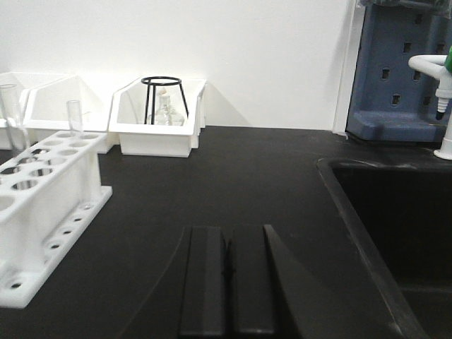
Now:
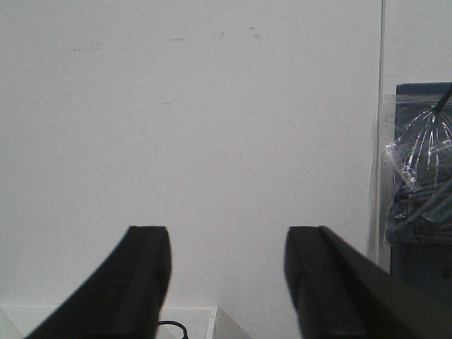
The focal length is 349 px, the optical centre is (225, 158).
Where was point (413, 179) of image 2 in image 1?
out of view
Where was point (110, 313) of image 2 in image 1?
on the gripper
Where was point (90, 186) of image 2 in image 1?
out of view
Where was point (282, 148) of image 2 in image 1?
out of view
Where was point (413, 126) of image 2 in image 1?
out of view
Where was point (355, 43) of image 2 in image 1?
out of view
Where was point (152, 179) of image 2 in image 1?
out of view
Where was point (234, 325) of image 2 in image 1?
[221, 99]
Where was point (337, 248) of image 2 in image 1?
on the gripper
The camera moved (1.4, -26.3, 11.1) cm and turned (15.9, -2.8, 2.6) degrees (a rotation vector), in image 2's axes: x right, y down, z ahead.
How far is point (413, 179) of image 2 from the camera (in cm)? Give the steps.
Same point in image 1: out of view, so can't triangulate
Depth by eye ≈ 61.7 cm
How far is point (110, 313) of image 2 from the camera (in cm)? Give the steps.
Same point in image 1: it moves with the camera, so can't triangulate
Depth by eye ≈ 7.3 cm
